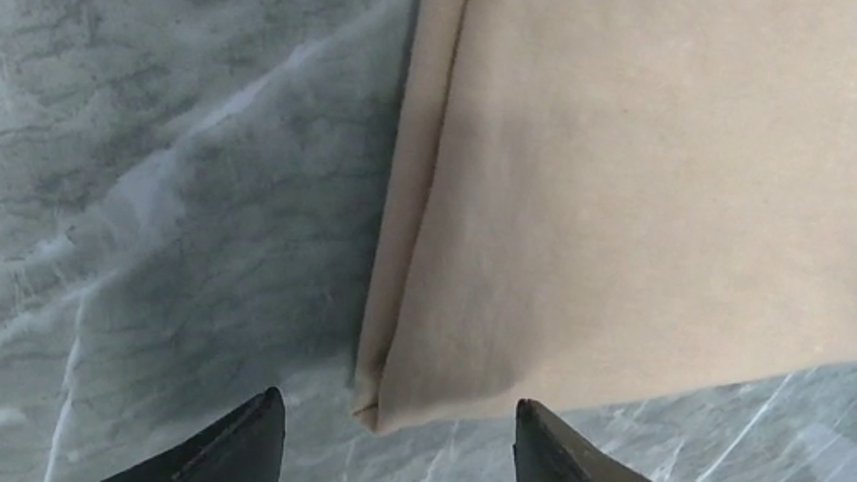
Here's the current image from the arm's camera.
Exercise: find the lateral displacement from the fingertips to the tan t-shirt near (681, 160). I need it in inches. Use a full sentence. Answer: The off-center distance of the tan t-shirt near (681, 160) from the gripper centerline is 2.7 in to the right.
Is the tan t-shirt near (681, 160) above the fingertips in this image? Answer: Yes.
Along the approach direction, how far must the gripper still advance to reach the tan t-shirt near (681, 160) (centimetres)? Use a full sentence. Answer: Counting only the direction the gripper points, the tan t-shirt near (681, 160) is ahead of the jaw tips by 5.6 cm.
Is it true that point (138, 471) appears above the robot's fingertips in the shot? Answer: No.
